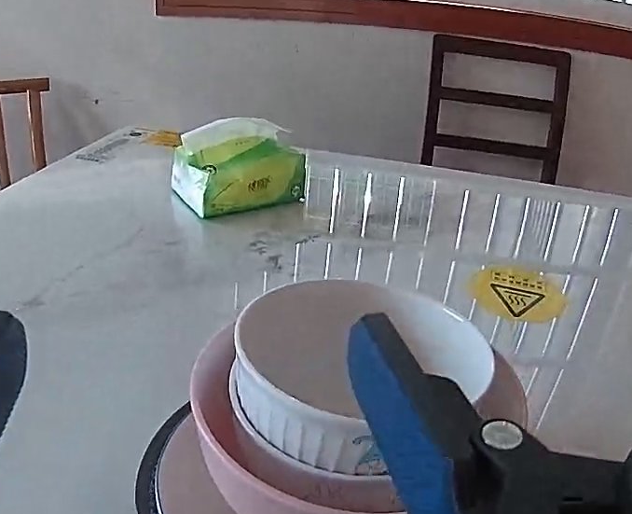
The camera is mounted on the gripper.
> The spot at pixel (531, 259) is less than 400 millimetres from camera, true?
No
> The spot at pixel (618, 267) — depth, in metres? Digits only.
0.584
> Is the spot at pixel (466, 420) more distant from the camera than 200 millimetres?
No
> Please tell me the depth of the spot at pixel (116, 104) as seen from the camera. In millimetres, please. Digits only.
1449
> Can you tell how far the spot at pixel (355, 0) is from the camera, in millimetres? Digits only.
1234
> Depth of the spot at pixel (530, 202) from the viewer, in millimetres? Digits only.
729
